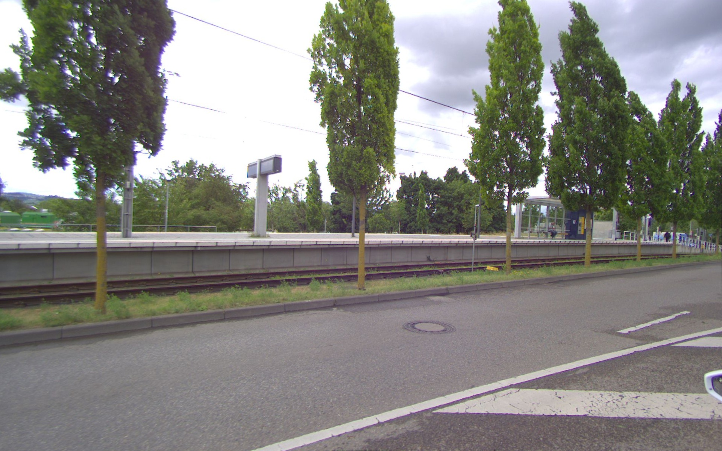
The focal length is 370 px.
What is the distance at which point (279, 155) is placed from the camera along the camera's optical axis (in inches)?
567

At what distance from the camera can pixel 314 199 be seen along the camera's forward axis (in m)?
32.8

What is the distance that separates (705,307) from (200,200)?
164 ft

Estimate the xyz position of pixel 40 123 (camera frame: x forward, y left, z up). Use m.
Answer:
(5.53, 4.83, 1.50)

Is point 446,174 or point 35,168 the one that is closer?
point 35,168

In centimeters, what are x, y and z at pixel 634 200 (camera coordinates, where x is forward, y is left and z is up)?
(1812, -1324, 130)

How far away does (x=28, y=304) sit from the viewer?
7944mm

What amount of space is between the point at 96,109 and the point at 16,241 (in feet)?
21.7

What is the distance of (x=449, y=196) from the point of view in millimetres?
52073

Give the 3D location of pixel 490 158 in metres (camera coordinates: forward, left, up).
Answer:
(11.83, -4.06, 2.13)

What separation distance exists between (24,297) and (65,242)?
2.44 meters

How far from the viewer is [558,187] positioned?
628 inches

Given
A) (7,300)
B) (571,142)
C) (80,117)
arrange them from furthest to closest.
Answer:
1. (571,142)
2. (7,300)
3. (80,117)

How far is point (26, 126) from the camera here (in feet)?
17.7

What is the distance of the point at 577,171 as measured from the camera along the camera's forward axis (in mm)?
14808

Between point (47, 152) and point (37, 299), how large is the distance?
4.17 metres

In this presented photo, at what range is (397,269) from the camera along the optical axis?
13.6 metres

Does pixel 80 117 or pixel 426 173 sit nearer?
pixel 80 117

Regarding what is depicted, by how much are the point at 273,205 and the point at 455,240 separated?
50.5ft

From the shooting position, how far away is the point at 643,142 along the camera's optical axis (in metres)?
18.1

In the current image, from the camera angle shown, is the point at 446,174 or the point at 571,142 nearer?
the point at 571,142

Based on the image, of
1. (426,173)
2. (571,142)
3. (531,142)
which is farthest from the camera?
(426,173)

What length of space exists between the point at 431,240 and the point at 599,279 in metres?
7.60
